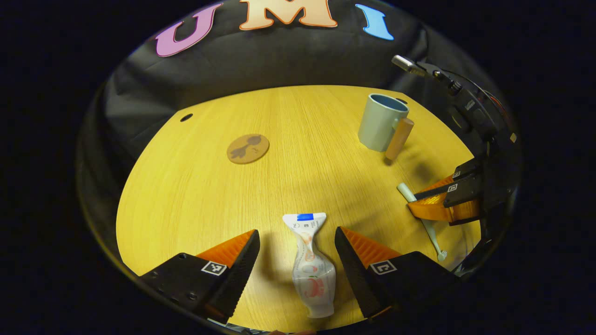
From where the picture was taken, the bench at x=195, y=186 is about 18.8 cm away.
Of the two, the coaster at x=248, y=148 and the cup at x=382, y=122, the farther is the coaster.
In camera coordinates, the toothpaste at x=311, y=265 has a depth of 11.0 cm.
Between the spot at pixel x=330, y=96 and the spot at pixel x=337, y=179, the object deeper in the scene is the spot at pixel x=330, y=96.
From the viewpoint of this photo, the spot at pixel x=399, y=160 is 21.2 cm away.
